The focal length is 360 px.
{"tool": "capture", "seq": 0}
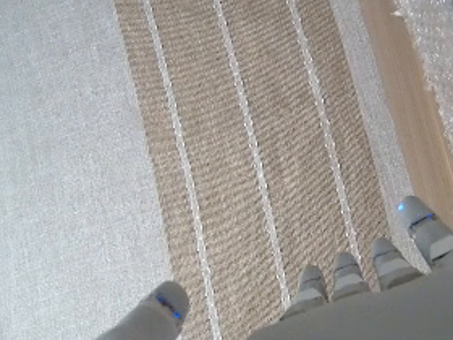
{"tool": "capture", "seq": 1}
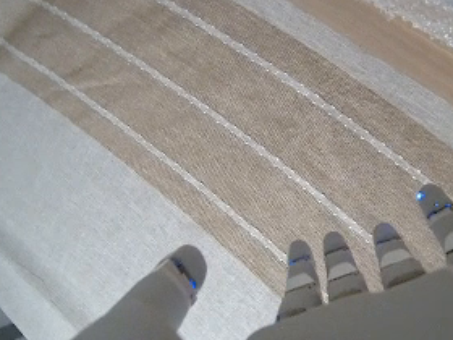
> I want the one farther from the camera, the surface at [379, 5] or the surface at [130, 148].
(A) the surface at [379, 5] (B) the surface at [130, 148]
(B)
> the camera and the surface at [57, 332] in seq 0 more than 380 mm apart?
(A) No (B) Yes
(B)
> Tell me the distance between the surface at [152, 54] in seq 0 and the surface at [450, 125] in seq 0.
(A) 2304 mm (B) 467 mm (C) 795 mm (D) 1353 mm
(B)
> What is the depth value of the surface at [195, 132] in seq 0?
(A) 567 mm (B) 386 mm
(A)
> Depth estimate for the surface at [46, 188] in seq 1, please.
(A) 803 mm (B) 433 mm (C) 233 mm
(A)
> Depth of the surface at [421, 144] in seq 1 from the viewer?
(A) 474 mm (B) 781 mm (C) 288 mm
(A)
